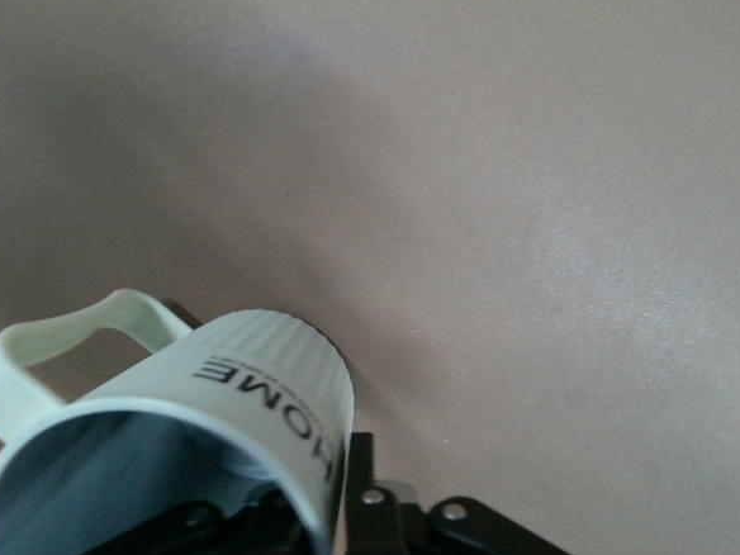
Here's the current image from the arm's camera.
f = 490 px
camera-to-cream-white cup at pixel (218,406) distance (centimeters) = 11.6
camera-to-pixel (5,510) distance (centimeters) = 12.0
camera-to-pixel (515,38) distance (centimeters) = 17.3
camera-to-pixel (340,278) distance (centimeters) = 19.3
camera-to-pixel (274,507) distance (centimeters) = 11.4
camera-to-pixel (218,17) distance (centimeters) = 17.9
